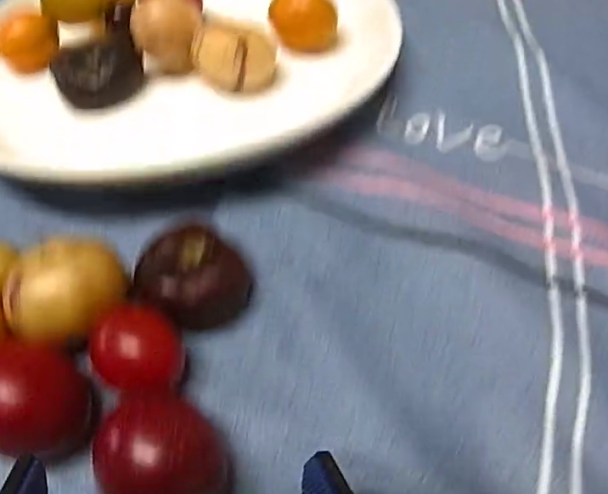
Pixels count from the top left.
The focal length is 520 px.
Of the pair the point at x=601, y=419 and the white plate seen at x=185, y=133, the one farther out is the white plate seen at x=185, y=133.
The tan fruit seen at x=70, y=286 is at a depth of 154mm.
The direct distance between the point at x=166, y=174 and the tan fruit seen at x=70, y=286 works out to 56mm.
In this image, the depth of the point at x=534, y=264 is roughly 200mm.
Measured from the camera, the point at x=353, y=358 is 175mm away.
Measured from the camera, the closer of the point at x=399, y=269 and the point at x=225, y=476 is the point at x=225, y=476.
The distance between the lens and the point at x=166, y=174 is 187mm.
